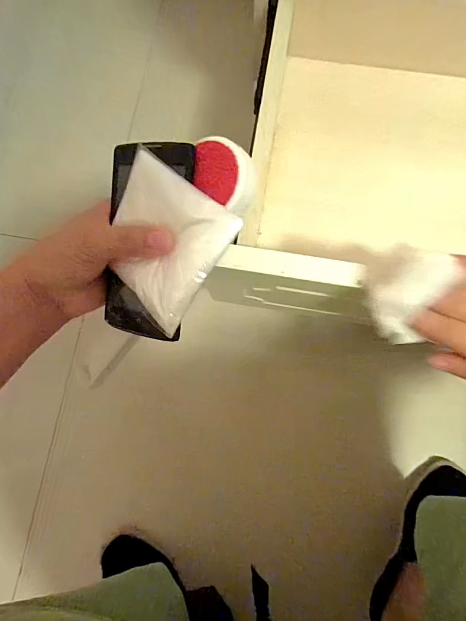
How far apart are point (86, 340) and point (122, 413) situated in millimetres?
141

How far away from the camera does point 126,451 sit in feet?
1.911

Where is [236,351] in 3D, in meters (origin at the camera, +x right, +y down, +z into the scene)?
(0.007, 0.075, 0.642)

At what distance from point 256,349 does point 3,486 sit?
42.9 cm

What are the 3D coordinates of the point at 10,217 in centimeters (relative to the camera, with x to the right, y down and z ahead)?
(-41.4, -17.2, 64.4)

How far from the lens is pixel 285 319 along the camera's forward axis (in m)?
0.624

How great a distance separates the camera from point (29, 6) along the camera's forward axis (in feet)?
1.870

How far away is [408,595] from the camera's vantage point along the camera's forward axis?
1.396 feet

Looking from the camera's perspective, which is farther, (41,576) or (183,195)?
(41,576)

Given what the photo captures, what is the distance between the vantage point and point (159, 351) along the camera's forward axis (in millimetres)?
625

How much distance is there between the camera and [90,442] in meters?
0.553

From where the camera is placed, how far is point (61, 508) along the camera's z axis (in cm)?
51.7

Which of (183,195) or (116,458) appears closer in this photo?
(183,195)

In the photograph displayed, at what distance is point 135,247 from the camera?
22.6 centimetres

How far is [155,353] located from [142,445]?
0.156 m

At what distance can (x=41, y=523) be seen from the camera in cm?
50.0

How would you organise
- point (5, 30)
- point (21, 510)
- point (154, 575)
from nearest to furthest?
point (154, 575) < point (21, 510) < point (5, 30)

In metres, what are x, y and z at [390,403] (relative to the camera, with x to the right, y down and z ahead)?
(0.254, 0.150, 0.557)

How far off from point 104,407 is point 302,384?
340 mm

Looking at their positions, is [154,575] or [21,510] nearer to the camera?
[154,575]

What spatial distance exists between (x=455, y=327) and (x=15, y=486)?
567 millimetres

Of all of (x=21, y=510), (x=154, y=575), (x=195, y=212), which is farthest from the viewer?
(x=21, y=510)

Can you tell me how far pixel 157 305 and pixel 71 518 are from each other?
0.479 m
